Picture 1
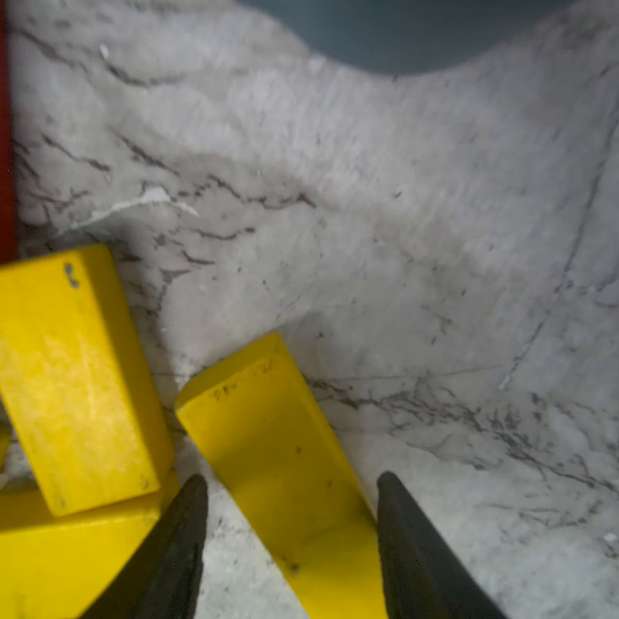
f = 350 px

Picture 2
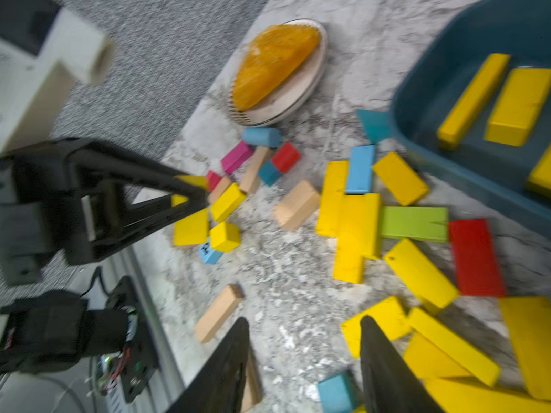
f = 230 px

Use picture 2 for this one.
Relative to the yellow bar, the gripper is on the left.
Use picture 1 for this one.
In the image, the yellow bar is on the left.
